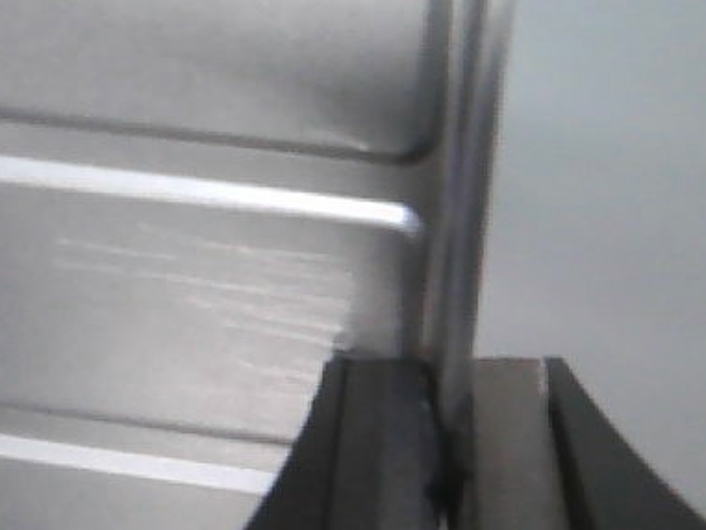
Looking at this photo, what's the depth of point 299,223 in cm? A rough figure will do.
12
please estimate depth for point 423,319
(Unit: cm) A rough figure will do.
12
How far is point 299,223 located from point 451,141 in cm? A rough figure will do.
2
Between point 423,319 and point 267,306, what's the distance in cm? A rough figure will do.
2
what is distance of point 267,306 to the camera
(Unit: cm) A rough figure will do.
13
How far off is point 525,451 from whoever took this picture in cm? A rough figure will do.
10
